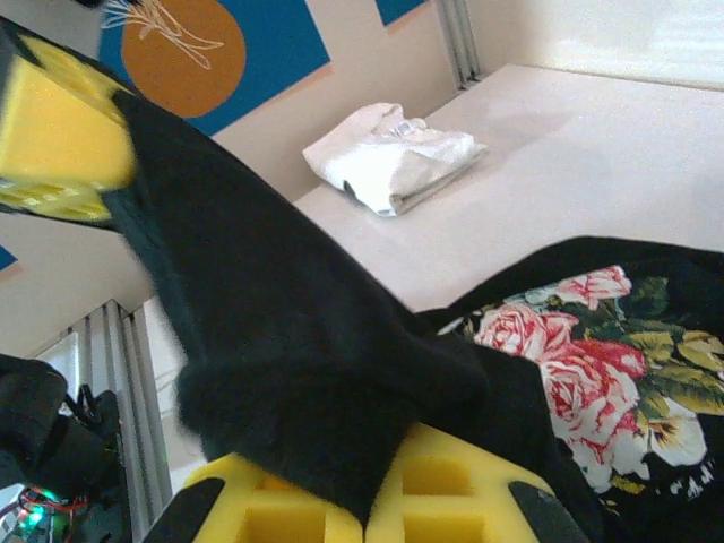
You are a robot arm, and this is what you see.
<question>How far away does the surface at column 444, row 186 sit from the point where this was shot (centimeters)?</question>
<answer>Roughly 55.9 cm from the viewpoint.</answer>
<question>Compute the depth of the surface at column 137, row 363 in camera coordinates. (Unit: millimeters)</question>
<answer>About 551 mm from the camera.</answer>
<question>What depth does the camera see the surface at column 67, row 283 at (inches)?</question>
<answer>Depth: 25.6 in.</answer>
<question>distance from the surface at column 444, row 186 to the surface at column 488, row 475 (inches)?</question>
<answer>Somewhere around 20.5 in.</answer>
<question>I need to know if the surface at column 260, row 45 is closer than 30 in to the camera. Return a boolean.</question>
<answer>True</answer>
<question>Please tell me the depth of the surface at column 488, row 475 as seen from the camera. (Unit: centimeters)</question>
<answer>6.5 cm.</answer>
